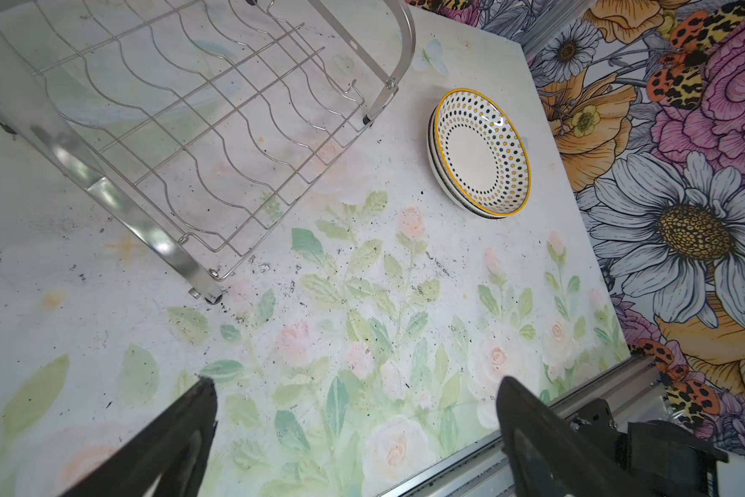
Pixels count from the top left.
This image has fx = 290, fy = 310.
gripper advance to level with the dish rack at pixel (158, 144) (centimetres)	24.7
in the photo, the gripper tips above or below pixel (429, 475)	above
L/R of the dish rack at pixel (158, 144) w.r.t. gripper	left
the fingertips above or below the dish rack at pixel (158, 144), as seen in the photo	below
